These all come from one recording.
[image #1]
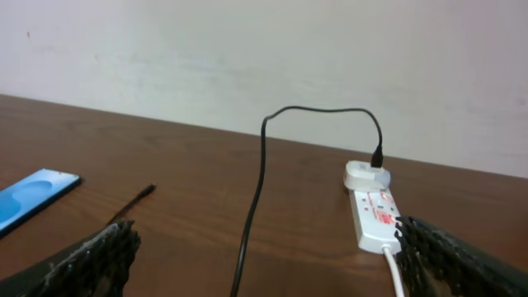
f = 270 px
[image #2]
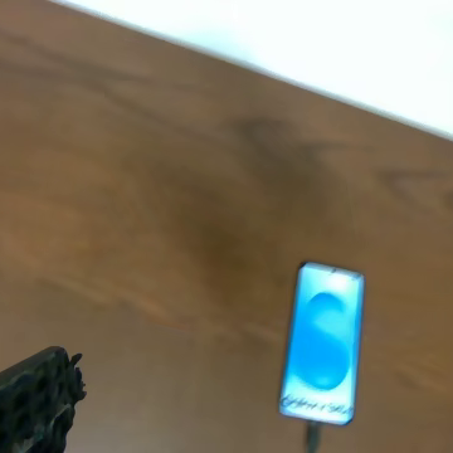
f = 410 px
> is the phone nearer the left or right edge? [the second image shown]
Right.
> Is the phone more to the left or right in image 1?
Left.
